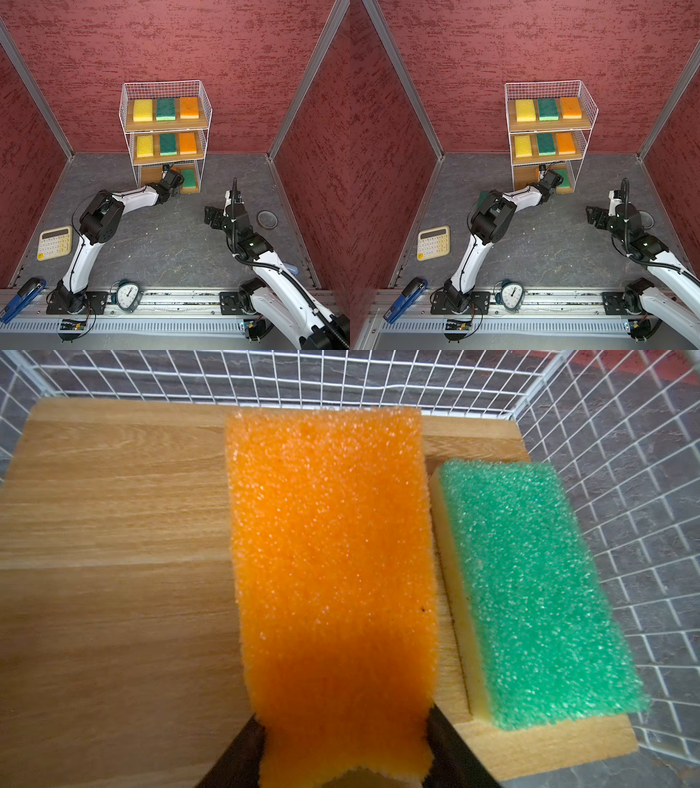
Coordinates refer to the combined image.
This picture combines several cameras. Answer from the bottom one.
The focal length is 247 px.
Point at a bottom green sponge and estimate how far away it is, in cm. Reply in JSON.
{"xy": [531, 584], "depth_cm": 11.2}
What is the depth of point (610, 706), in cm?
10.0
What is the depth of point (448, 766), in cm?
6.5
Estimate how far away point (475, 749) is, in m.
0.10
